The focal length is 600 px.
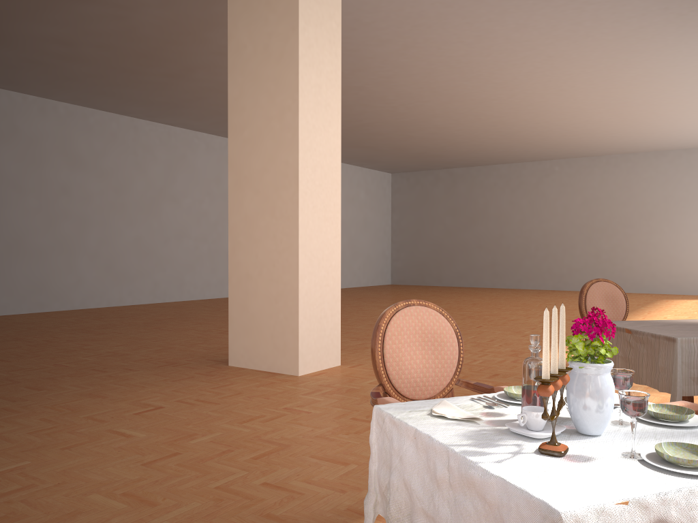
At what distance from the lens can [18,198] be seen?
35.8ft

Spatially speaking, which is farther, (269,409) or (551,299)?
(551,299)

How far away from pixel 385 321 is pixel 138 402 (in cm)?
289

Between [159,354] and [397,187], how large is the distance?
1598cm

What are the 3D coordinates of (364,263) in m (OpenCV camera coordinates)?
(0.52, -0.17, 20.40)

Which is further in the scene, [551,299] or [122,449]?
[551,299]

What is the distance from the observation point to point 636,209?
56.5 feet

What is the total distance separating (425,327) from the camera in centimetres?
233

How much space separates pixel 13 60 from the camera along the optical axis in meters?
9.06

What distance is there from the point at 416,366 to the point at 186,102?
10489mm

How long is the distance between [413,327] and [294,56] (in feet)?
12.6

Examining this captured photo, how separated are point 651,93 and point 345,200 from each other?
10.3 m

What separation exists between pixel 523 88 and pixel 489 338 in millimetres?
4981

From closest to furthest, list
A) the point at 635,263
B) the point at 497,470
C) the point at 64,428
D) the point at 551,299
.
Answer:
the point at 497,470 < the point at 64,428 < the point at 551,299 < the point at 635,263

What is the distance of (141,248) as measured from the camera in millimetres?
13087

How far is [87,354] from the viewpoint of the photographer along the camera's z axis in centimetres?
662

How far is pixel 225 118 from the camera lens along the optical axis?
12.9 m

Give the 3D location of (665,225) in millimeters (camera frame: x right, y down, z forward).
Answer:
(8813, -1201, 16825)

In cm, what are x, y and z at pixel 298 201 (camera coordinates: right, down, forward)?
(-45, -60, 543)

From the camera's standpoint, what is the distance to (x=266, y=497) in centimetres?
275

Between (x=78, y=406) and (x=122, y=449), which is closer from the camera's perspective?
(x=122, y=449)

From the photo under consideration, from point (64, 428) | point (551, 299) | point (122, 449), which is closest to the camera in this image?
point (122, 449)

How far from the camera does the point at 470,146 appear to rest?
16.3m
